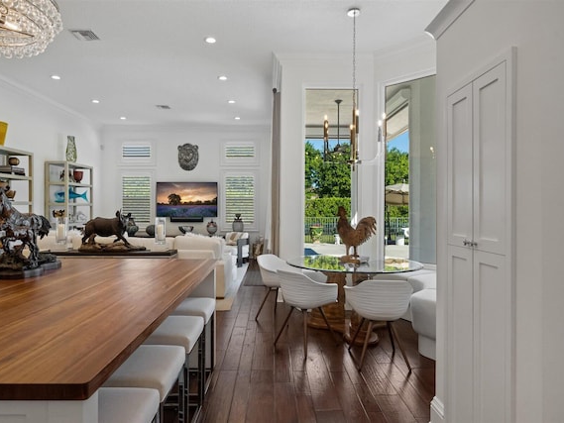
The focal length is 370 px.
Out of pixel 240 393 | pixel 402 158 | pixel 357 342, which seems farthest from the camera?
pixel 402 158

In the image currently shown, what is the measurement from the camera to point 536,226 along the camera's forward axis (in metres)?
1.25

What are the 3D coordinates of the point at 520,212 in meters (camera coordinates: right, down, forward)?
(0.84, 0.00, 1.33)

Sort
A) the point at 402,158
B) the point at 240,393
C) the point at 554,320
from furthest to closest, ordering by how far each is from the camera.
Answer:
the point at 402,158 > the point at 240,393 > the point at 554,320

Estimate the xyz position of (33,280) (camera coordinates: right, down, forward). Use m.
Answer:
(-1.21, 0.34, 1.76)

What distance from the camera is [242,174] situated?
9.28m

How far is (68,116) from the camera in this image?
7626 millimetres

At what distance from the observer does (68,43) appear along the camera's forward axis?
4459mm

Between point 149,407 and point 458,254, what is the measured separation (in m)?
1.44

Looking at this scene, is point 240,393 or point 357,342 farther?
point 357,342

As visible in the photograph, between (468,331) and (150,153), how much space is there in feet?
29.2

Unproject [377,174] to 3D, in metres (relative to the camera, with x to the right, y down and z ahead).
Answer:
(1.22, -0.47, 4.80)

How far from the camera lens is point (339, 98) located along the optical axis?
4938 millimetres

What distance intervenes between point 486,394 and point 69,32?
16.5ft

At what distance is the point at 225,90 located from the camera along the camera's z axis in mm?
6420

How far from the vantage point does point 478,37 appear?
64.1 inches

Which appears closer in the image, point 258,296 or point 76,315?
point 76,315

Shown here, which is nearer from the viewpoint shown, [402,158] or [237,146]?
[402,158]

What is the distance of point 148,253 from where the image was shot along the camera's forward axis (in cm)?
406

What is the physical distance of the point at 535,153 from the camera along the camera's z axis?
1261mm

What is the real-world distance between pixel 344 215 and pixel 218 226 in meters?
6.07

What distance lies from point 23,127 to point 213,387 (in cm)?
599

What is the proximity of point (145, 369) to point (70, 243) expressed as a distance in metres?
3.92
